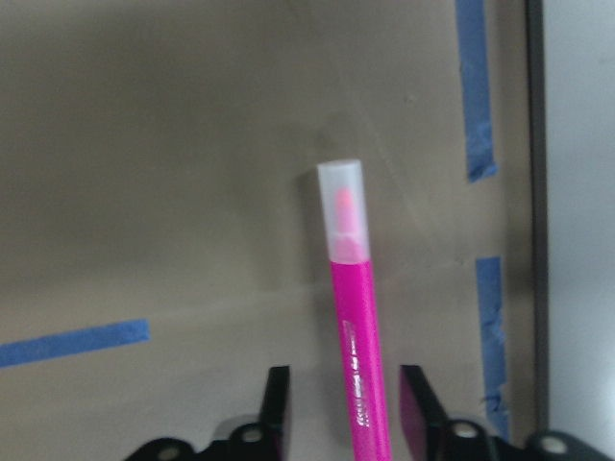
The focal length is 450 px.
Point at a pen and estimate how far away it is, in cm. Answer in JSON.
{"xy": [340, 178], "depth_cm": 16.1}
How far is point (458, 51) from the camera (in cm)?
15.7
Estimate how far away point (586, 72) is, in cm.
15.4
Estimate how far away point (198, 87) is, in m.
0.16
